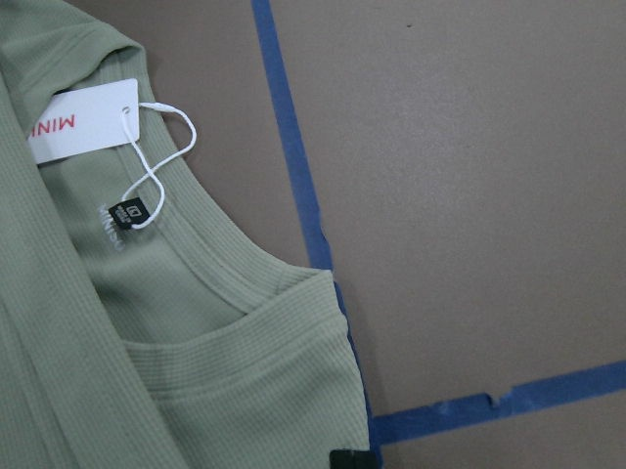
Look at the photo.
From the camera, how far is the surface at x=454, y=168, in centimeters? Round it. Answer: Roughly 21 cm.
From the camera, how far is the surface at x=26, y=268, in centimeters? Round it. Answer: Roughly 19 cm.
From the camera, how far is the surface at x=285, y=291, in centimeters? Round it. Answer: Roughly 18 cm.
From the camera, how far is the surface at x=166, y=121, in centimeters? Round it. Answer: Roughly 23 cm.
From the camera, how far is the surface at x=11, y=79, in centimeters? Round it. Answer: Roughly 25 cm.
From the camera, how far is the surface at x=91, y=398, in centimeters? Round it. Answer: Roughly 17 cm.
